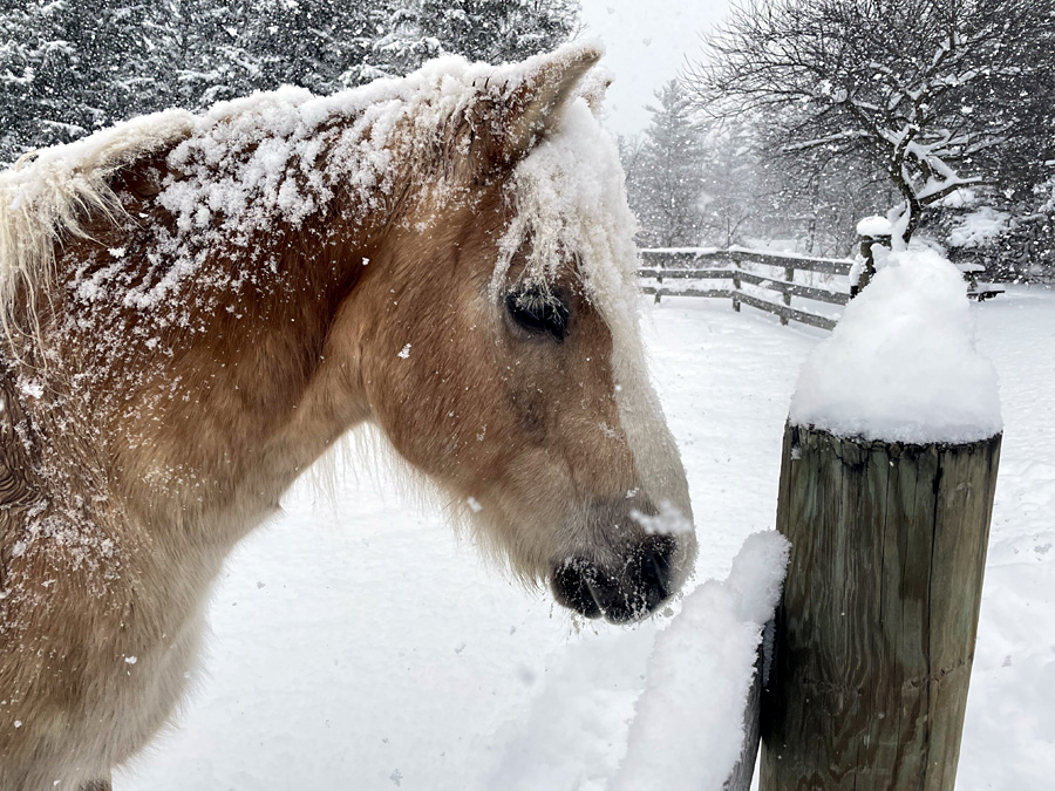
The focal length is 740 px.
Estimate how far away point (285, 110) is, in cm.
121.4
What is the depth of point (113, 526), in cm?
110.6
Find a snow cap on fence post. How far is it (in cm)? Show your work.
Pixel: (903, 361)
Edges: (830, 431), (966, 300)
Size in the image = √((966 - 830)² + (431 - 300)²) = 189 px
Actual size ≈ 22.5 cm
Distance from the camera = focal length × actual size / size in the image = 740 × 22.5 / 189 = 88.1 cm
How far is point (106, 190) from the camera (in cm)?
112.5
